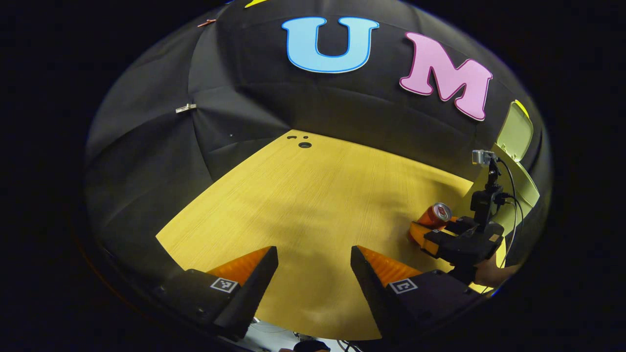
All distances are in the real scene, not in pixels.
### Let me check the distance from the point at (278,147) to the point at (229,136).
280 millimeters

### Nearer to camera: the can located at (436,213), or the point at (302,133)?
the can located at (436,213)

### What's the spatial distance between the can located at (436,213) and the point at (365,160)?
374 millimeters

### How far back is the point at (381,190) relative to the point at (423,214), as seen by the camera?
155 millimeters

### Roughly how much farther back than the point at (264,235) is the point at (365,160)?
278 millimeters

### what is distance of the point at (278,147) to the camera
593 millimeters

